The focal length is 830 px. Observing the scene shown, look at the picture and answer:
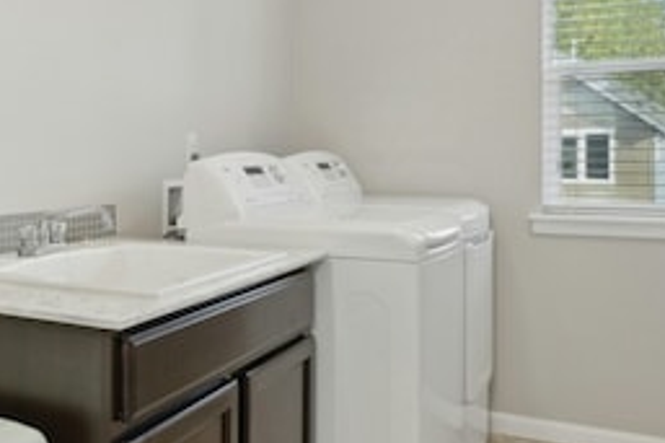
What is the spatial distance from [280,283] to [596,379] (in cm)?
208

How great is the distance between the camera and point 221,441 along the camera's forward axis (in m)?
1.73

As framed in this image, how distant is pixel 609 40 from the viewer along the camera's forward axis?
12.2ft

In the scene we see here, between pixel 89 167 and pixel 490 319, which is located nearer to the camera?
pixel 89 167

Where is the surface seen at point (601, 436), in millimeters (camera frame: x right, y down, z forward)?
(1054, 881, 3696)

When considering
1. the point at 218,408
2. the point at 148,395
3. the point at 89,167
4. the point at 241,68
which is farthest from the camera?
the point at 241,68

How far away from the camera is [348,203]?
3361 millimetres

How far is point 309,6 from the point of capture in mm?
4030

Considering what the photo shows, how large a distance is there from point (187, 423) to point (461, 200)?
224cm

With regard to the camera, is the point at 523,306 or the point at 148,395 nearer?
the point at 148,395

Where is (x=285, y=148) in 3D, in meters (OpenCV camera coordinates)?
(-0.23, -0.34, 3.99)

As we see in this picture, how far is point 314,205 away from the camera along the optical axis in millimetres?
3014

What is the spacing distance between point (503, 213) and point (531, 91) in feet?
1.67

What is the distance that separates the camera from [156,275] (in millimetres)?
2142

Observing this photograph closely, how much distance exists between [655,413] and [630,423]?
102mm

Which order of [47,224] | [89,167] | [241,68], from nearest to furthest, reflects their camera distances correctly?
[47,224] → [89,167] → [241,68]

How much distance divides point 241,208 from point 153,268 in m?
0.40

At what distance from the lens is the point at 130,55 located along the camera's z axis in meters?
2.66

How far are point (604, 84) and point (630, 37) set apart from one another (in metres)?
0.20

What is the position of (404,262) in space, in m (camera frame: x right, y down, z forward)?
(0.17, 0.11, 2.25)

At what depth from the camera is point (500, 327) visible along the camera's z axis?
3.81 metres

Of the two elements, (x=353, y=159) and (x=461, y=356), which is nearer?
(x=461, y=356)

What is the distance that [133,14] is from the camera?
8.75 feet
